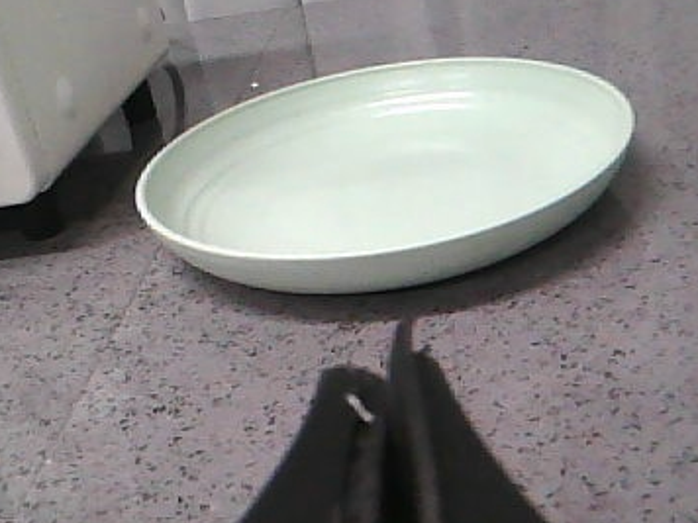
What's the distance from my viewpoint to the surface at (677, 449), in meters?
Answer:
0.241 meters
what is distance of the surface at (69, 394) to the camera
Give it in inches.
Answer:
12.3 inches
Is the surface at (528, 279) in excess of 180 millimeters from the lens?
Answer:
yes
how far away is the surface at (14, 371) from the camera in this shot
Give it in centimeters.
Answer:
33.2 centimeters
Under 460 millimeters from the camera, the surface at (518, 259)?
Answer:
yes
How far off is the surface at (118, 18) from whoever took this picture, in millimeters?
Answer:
484 millimeters
